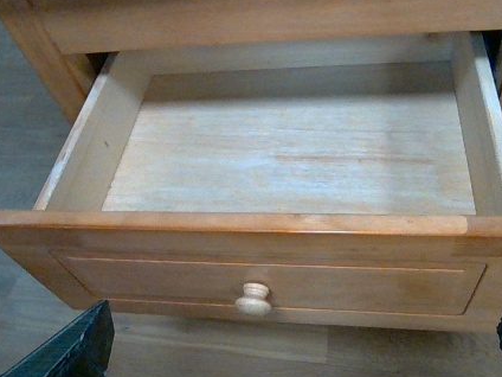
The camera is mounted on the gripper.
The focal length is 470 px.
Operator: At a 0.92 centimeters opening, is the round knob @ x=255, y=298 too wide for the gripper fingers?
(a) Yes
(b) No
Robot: (a)
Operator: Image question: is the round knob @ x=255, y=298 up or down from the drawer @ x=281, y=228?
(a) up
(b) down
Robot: (b)
